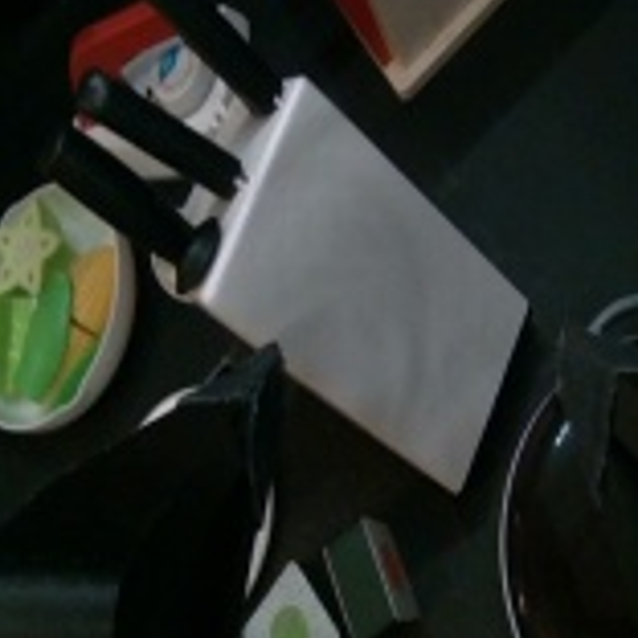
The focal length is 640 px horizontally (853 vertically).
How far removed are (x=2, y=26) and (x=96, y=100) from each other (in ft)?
1.328

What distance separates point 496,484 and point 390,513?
5.7 centimetres

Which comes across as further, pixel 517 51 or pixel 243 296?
pixel 517 51

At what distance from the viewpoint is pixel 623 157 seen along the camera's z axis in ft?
1.084

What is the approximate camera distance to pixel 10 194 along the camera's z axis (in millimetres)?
494

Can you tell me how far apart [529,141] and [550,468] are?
0.153 m

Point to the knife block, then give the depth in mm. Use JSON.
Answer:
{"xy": [341, 280], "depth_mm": 255}

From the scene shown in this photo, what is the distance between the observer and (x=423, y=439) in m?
0.292

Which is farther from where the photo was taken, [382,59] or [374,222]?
[382,59]

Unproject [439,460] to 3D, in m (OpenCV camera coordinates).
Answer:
(0.057, 0.050, 0.299)

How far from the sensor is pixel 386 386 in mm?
277

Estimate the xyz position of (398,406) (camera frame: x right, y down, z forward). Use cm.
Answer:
(3.5, 2.9, 28.2)

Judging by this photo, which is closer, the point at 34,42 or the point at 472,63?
the point at 472,63

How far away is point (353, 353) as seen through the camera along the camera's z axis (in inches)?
10.40

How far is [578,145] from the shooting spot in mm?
342

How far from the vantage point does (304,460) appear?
1.202ft

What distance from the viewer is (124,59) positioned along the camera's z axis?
41.6cm

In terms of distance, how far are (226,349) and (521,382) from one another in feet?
0.575
